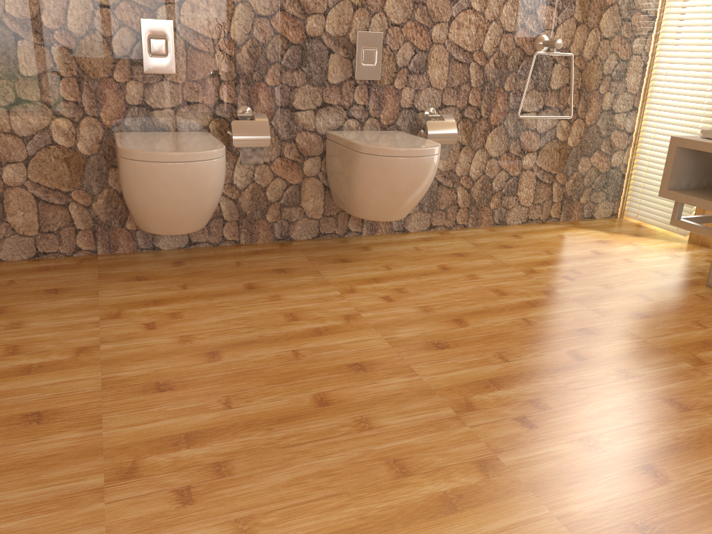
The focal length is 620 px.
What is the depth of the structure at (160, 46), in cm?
237.4
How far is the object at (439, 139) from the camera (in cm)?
285.8
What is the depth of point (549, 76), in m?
2.933
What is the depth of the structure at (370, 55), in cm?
269.7
